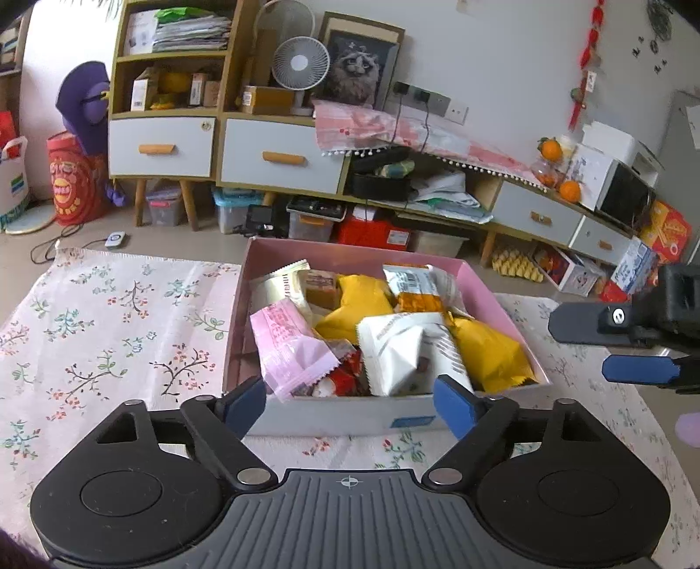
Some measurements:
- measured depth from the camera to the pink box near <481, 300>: 337 mm.
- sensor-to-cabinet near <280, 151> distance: 847 mm.
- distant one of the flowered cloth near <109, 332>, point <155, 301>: Point <155, 301>.
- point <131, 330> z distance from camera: 239 mm.
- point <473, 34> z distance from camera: 865 mm.
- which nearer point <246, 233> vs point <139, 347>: Point <139, 347>.
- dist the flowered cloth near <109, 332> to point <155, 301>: 57 mm.
